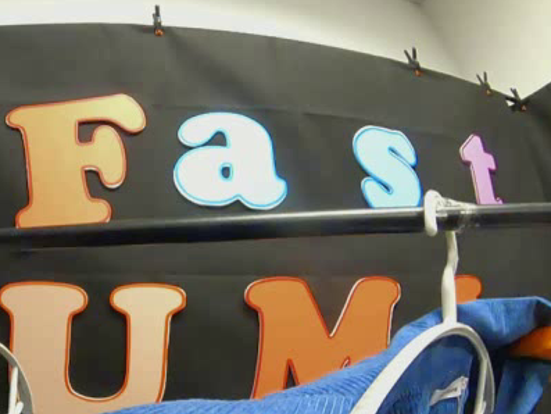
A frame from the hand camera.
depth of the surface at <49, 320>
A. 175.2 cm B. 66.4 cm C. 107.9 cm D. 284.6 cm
B.
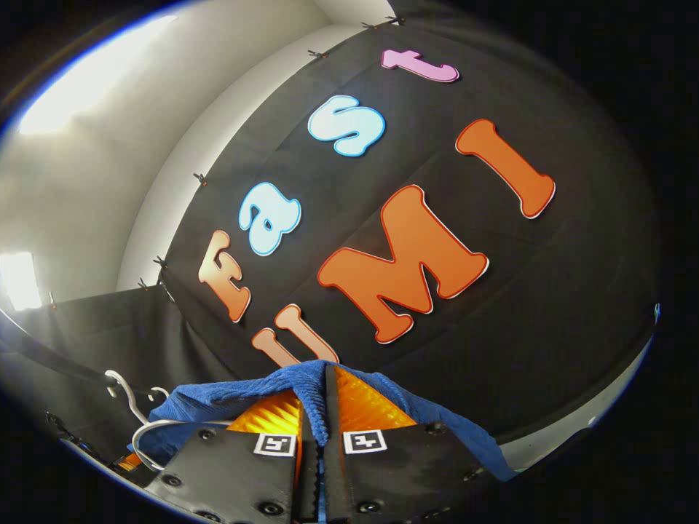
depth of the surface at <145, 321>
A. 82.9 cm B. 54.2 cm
A.
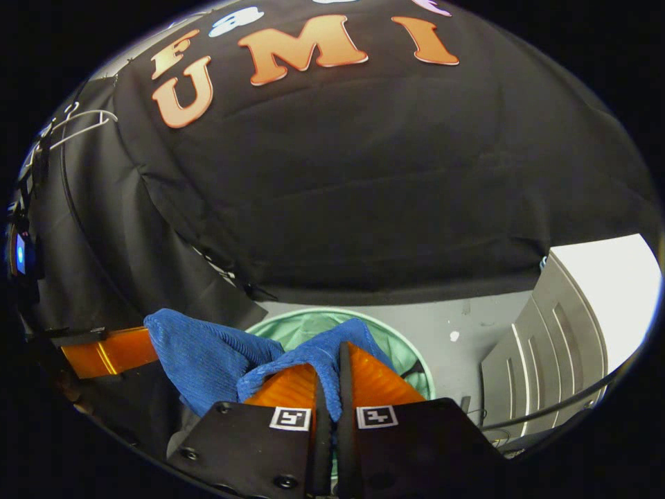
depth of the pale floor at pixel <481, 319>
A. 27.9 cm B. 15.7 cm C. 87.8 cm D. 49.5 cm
C.
